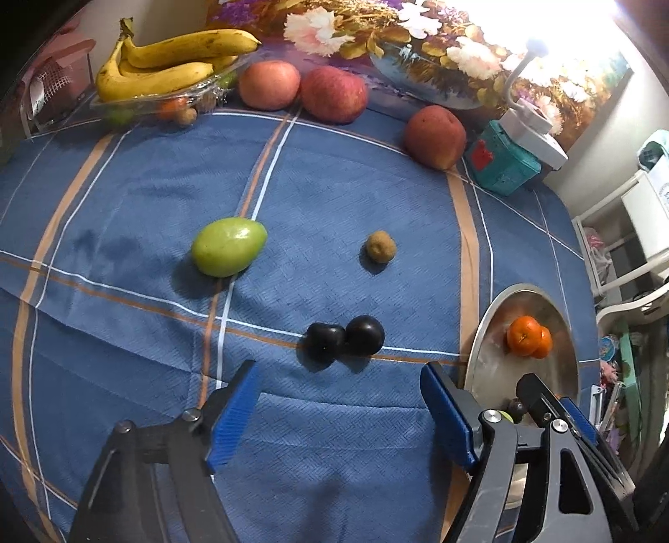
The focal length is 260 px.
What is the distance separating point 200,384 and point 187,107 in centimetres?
26.8

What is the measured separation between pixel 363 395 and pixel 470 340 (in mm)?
113

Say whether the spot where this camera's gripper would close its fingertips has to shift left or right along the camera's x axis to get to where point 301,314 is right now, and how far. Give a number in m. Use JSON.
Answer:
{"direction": "left", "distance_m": 0.025}

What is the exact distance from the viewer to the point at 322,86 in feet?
0.687

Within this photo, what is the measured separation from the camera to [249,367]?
4.08 inches

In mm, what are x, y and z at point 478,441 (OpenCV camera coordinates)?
(46, 49, 65)

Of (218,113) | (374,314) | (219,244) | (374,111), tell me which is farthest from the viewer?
(374,111)

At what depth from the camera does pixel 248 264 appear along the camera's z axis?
0.543 feet

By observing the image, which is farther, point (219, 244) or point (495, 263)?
point (495, 263)

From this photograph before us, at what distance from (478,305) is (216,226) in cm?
23.3

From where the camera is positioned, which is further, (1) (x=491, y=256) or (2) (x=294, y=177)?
(1) (x=491, y=256)

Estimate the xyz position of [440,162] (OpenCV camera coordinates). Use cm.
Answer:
(11.7, -15.1, 25.0)

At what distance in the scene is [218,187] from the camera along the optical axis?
0.617ft

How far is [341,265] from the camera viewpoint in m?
0.198

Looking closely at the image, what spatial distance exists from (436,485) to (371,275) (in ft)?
0.623

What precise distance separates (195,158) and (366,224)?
174mm

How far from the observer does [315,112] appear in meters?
0.237

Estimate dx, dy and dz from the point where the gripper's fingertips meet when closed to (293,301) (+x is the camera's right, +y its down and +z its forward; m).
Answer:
(-0.031, -0.029, 0.048)

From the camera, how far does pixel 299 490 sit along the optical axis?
13.6 cm

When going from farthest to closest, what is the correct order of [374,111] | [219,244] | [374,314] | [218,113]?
1. [374,111]
2. [218,113]
3. [374,314]
4. [219,244]

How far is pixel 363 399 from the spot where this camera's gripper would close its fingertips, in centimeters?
6.0

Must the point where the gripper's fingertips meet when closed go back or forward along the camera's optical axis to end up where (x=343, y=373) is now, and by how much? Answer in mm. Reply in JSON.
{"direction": "forward", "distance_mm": 42}

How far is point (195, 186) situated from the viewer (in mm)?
183

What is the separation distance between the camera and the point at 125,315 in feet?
0.455

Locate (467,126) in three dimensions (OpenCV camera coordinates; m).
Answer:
(0.192, -0.247, 0.285)

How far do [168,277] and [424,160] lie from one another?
0.283 m

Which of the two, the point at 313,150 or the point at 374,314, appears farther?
the point at 313,150
